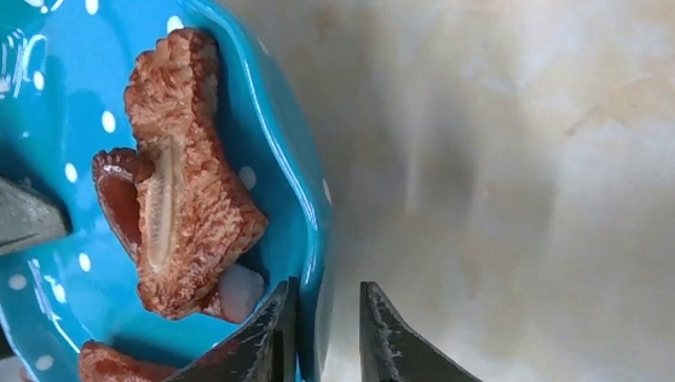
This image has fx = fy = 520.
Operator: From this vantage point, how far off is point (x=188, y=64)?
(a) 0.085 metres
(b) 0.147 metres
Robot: b
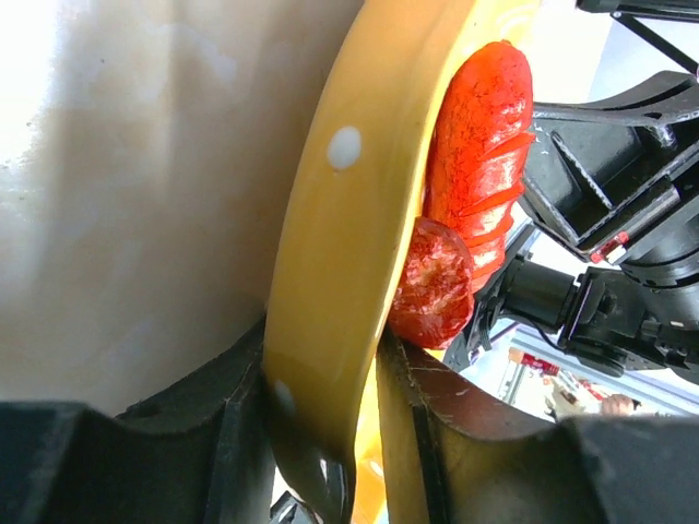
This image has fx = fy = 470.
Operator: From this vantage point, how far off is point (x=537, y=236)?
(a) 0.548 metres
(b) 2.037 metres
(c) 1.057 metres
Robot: a
